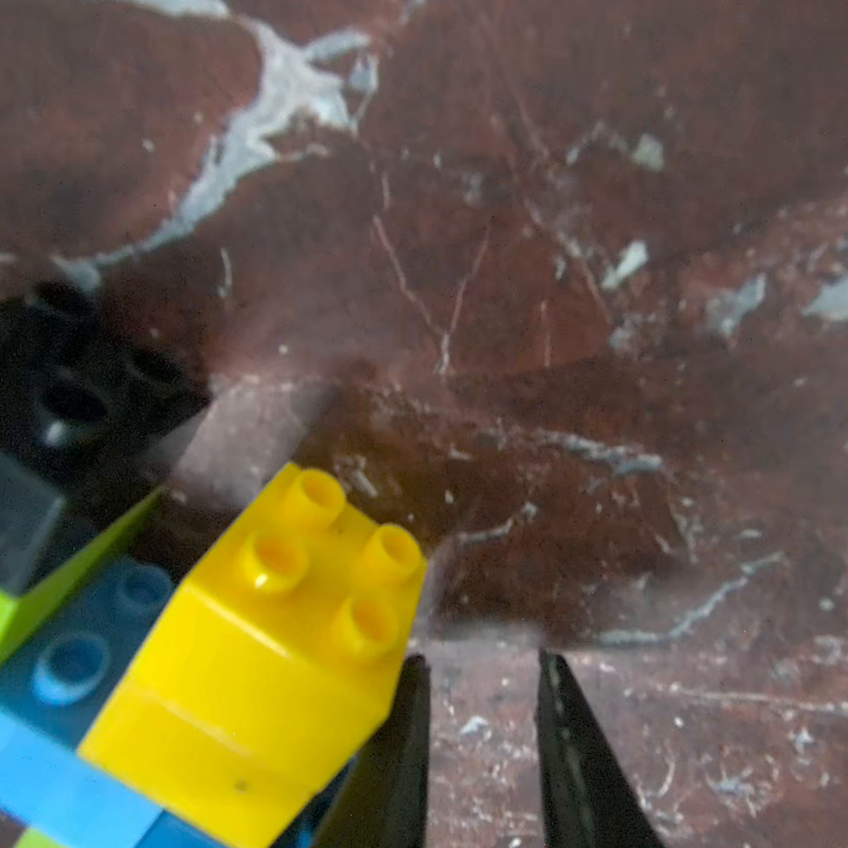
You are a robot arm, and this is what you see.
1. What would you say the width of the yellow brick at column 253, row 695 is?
About 3.2 cm.
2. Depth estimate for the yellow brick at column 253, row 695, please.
About 7.1 cm.
